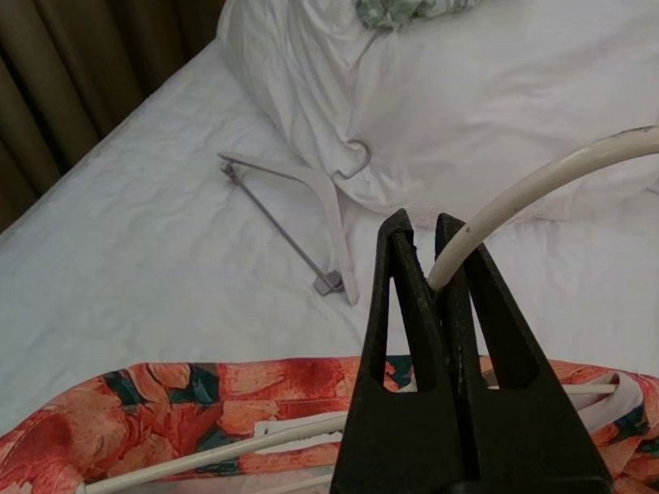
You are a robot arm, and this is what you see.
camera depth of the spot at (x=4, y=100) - 1607 mm.
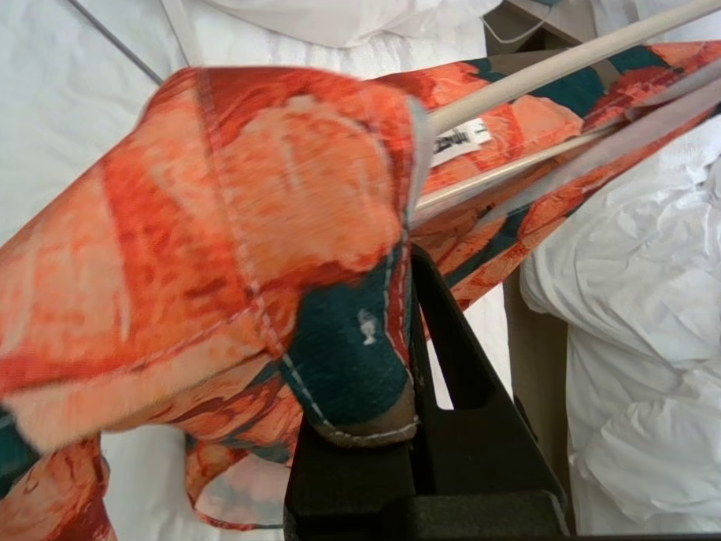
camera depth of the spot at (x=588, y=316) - 1166 mm.
